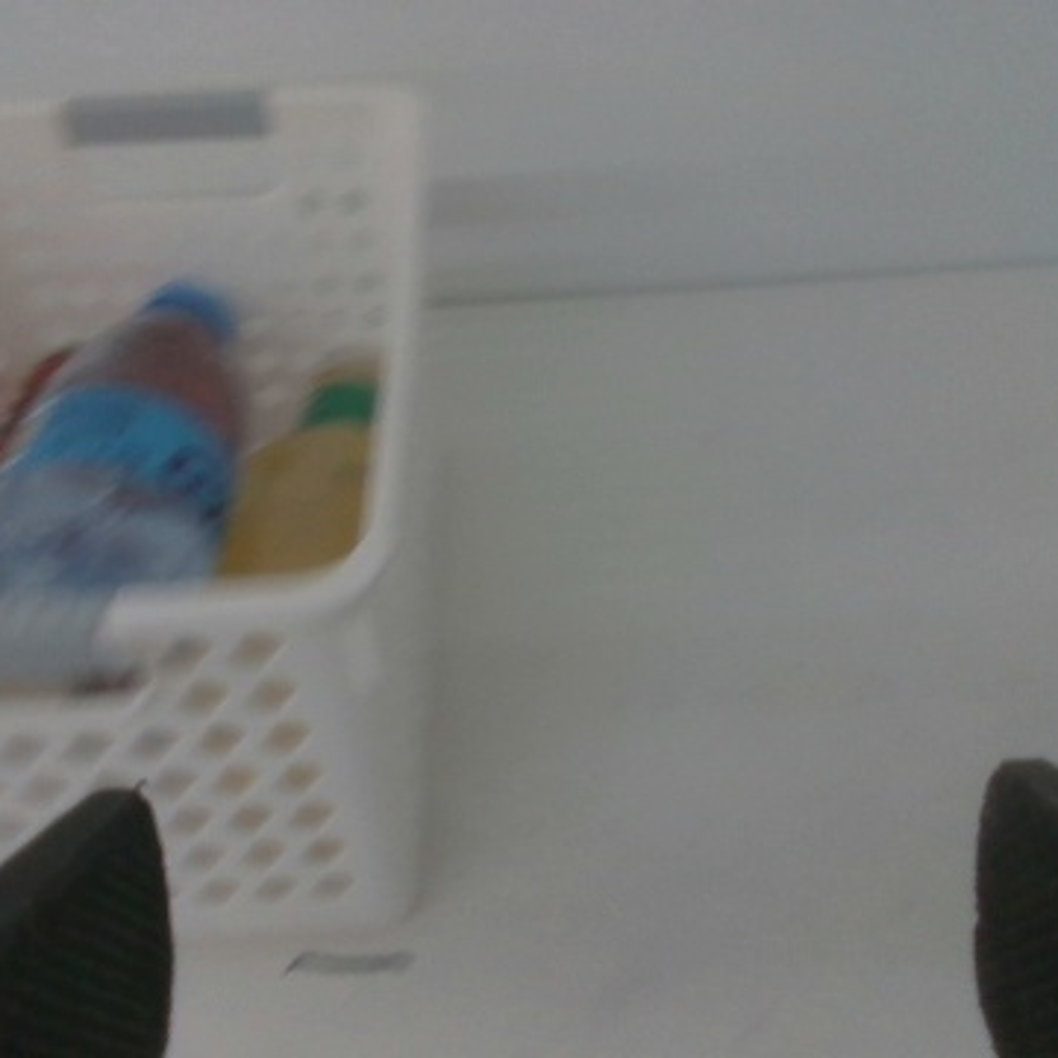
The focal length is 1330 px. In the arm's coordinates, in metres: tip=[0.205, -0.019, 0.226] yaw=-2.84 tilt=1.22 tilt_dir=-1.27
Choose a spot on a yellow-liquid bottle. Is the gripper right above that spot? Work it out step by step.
Yellow-liquid bottle: at (298, 504)
Going straight down, the gripper lands: below the picture
Offset right in the picture ≈ -0.076 m
Offset up in the picture ≈ 0.250 m
Picture right, in the arm's axes = (cos(yaw), sin(yaw)) = (cos(-2.84), sin(-2.84)) = (-0.955, -0.297)
Picture up, in the arm's axes = (-sin(yaw), cos(yaw)) = (0.297, -0.955)
Move = offset right × picture right + offset up × picture up = -0.076 × (-0.955, -0.297) + 0.250 × (0.297, -0.955) = (0.147, -0.216) m
New position = tip + move = (0.205, -0.019) + (0.147, -0.216) = (0.352, -0.235) m
Length of the move = √(0.147² + (-0.216)²) = 0.261 m
Lined up (within 0.02 m)? 0.261 ≥ 0.02, so no
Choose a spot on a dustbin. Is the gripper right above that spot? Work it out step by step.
Dustbin: at (298, 733)
Going straight down, the gripper lands: below the picture
Offset right in the picture ≈ -0.058 m
Offset up in the picture ≈ 0.130 m
Picture right, in the arm's axes = (cos(yaw), sin(yaw)) = (cos(-2.84), sin(-2.84)) = (-0.955, -0.297)
Picture up, in the arm's axes = (-sin(yaw), cos(yaw)) = (0.297, -0.955)
Move = offset right × picture right + offset up × picture up = -0.058 × (-0.955, -0.297) + 0.130 × (0.297, -0.955) = (0.094, -0.107) m
New position = tip + move = (0.205, -0.019) + (0.094, -0.107) = (0.299, -0.126) m
Length of the move = √(0.094² + (-0.107)²) = 0.142 m
Lined up (within 0.02 m)? 0.142 ≥ 0.02, so no
